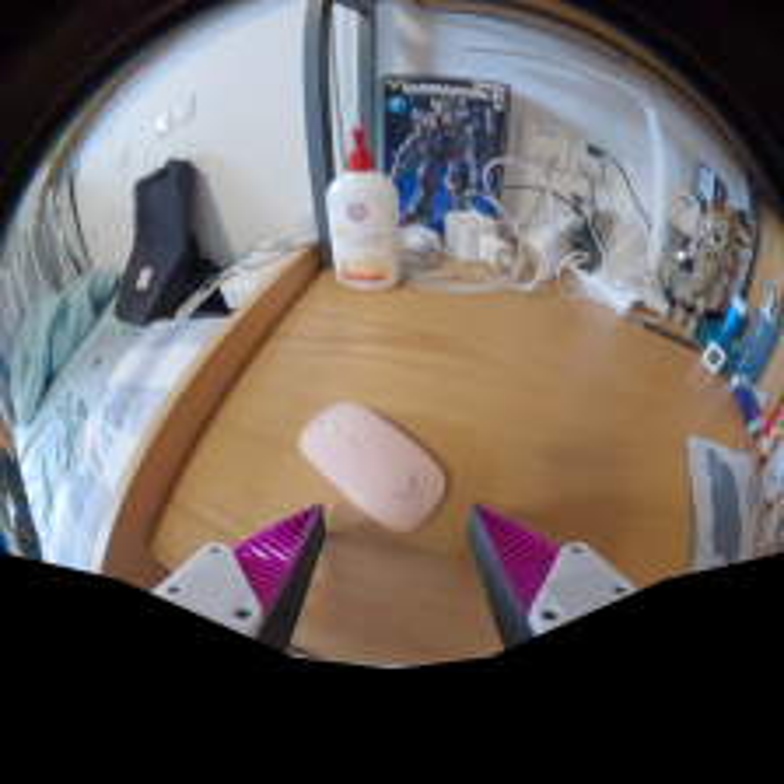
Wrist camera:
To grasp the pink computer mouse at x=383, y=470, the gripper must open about 59 mm.
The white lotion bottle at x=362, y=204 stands 168 mm high.
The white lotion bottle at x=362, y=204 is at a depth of 281 mm.
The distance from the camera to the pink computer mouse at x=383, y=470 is 211 mm.
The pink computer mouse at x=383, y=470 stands 17 mm high.
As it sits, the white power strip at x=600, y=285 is 43 mm tall.
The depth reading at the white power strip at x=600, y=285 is 355 mm.
